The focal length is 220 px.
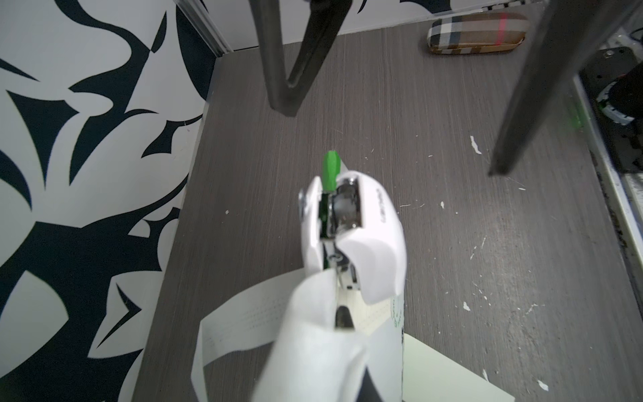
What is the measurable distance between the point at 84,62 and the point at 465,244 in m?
0.626

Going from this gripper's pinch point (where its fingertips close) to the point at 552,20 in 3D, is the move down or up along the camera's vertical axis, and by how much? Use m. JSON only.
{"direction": "up", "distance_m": 0.086}

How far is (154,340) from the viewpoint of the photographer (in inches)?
15.12

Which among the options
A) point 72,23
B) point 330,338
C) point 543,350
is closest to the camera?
point 330,338

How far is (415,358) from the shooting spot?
0.301 meters

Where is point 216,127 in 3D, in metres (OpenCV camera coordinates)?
(-0.253, -0.140, 0.511)

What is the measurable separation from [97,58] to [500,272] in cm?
67.9

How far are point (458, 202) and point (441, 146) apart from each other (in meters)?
0.095

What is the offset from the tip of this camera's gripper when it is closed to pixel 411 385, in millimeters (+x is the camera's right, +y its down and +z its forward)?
(109, 184, 198)

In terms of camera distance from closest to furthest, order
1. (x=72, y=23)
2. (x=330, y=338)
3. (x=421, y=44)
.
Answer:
(x=330, y=338) → (x=72, y=23) → (x=421, y=44)

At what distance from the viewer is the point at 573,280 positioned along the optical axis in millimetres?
295

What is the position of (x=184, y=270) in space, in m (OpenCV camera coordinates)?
(-0.265, 0.133, 0.415)

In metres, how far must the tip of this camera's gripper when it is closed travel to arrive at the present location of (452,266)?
0.298

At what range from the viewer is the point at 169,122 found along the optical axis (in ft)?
1.535

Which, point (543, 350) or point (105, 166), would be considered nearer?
point (543, 350)

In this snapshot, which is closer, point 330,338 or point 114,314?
point 330,338

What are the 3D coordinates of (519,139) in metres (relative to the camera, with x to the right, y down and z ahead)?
(0.052, -0.013, 0.060)

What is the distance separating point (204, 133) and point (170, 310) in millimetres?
342

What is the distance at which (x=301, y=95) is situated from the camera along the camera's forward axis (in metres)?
0.120

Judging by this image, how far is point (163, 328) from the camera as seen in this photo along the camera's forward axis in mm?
388

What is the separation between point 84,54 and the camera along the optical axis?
1.118 ft

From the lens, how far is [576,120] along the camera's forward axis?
0.357 metres

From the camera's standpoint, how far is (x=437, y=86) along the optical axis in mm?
423

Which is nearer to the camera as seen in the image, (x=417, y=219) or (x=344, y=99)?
(x=417, y=219)

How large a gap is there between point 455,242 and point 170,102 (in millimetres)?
593

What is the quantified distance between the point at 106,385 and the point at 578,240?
0.712 meters

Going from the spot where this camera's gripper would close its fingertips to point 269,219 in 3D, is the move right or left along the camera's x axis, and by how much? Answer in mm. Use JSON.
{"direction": "left", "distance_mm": 106}
